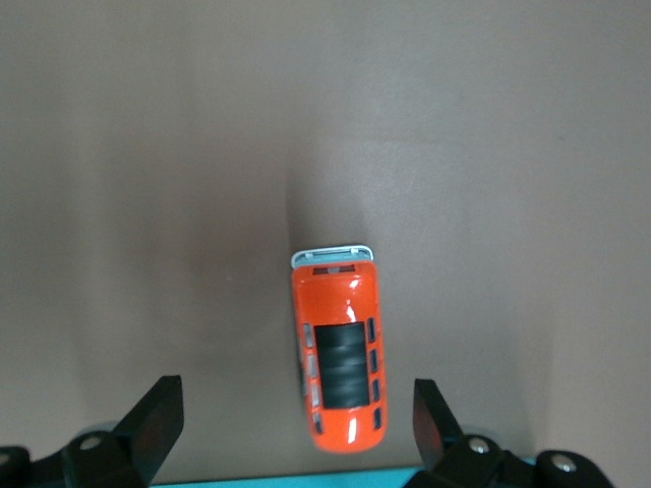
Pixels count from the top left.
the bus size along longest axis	0.120 m.
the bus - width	0.046 m.
